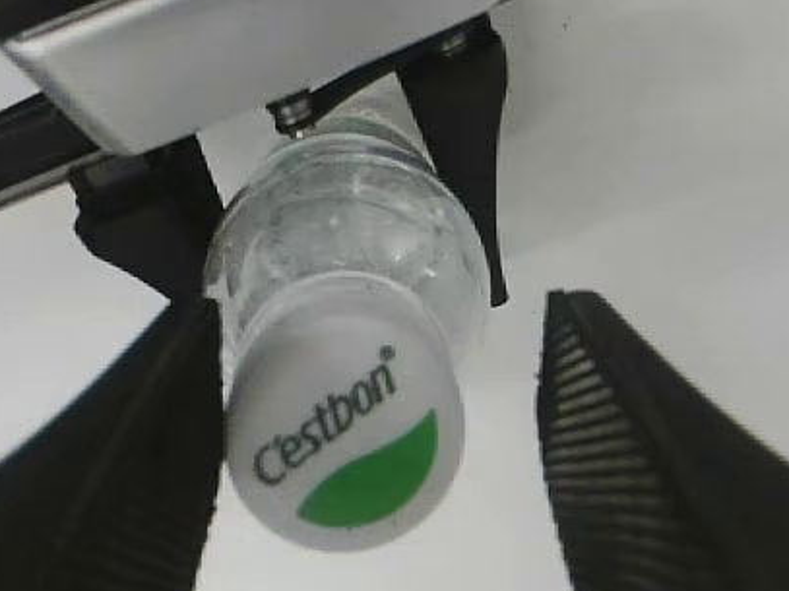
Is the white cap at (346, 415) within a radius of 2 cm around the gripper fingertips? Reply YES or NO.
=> YES
